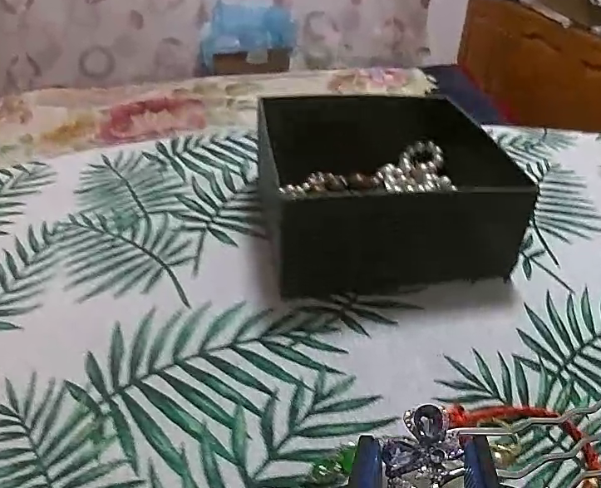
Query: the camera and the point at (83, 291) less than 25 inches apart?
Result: Yep.
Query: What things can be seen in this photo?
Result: Open box, beaded jewellery, hair ornament with metal prongs, red cord, leaf-print cloth, gripper, wooden furniture, blue plastic
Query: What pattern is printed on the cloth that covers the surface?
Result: The cloth has a pattern of green palm-like leaves on a white background.
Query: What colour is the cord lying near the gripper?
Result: The cord is red.
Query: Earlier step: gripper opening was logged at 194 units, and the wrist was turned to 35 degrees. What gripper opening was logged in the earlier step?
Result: The gripper opening was logged at 194 units.
